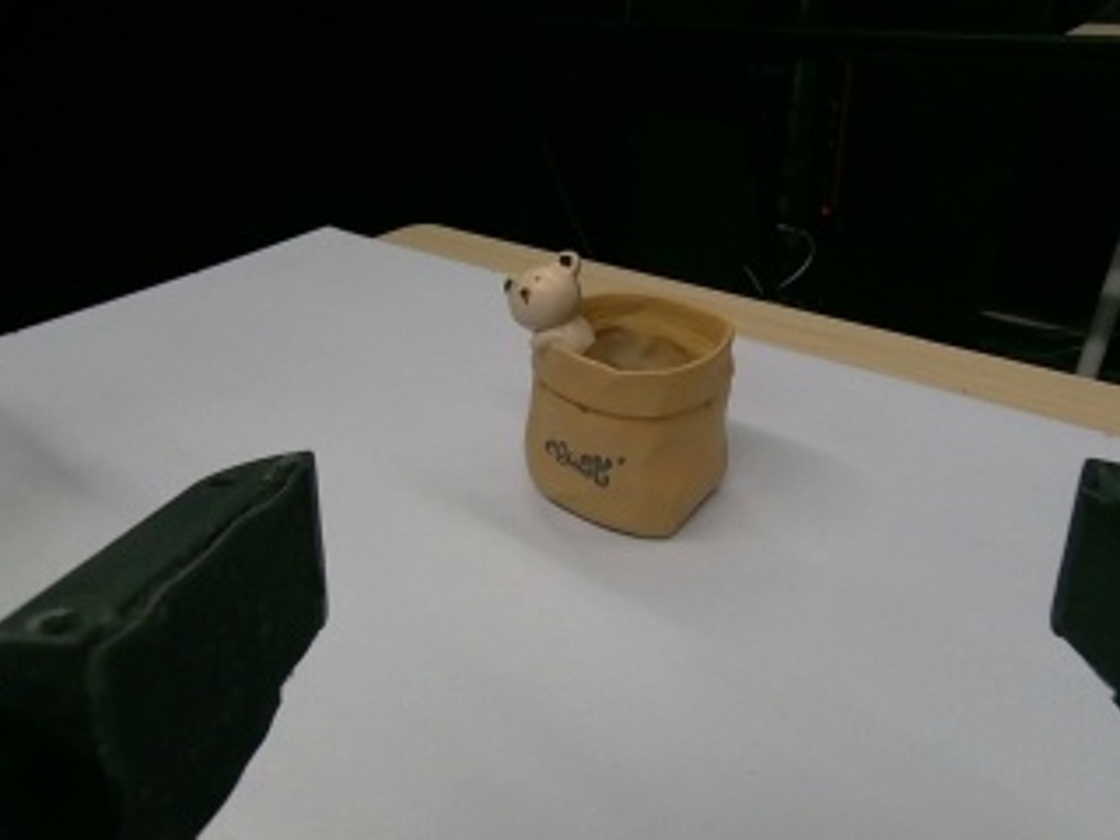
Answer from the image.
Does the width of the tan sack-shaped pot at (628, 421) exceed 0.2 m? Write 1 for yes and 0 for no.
0
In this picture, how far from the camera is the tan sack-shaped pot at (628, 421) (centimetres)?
27.7 cm.
